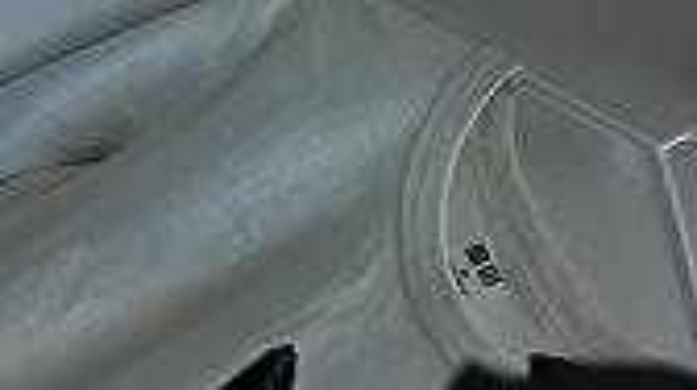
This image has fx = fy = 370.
So how far away from us is the spot at pixel [309, 172] in this picture?

23.2 centimeters

Measure how far the spot at pixel [217, 130] and the spot at pixel [246, 238] are from each other.

7.3 centimeters

I'd like the distance from the camera to the spot at pixel [354, 176].

23.1 centimeters

From where this photo was taken, how far away is the spot at pixel [155, 226]?

22.8 centimeters

If I'm looking through this camera, how far away is the spot at pixel [205, 329]?

23.1 centimeters

Find the distance between the spot at pixel [325, 317] and the camera.

21.4 centimeters

Please report the distance between the lens and the spot at pixel [246, 238].

23.3 centimeters

